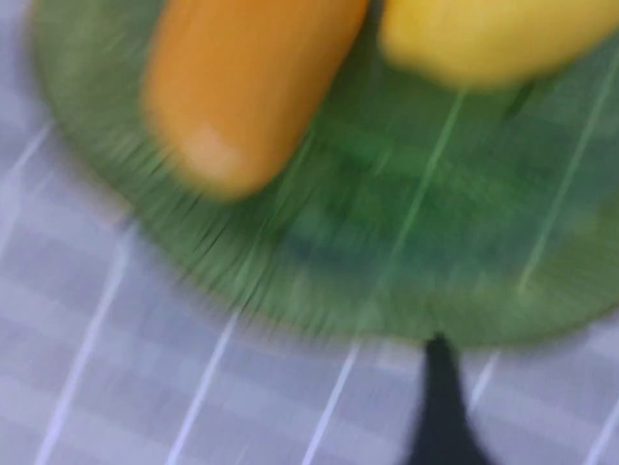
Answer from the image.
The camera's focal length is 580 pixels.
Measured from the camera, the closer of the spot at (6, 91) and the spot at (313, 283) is the spot at (313, 283).
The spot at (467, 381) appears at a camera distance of 214 mm.
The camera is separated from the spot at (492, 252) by 210 mm.
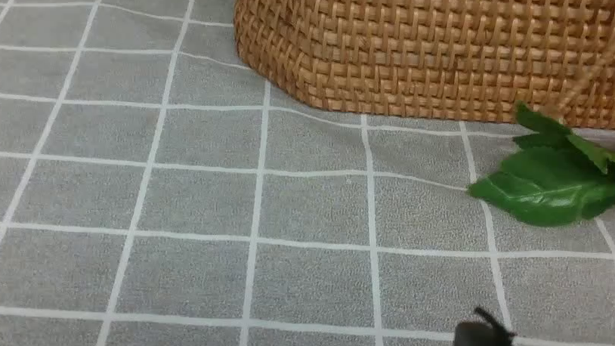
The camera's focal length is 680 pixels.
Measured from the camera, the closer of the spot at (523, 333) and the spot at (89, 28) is the spot at (523, 333).
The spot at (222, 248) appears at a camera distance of 260 mm.
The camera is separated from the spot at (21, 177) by 276 mm.
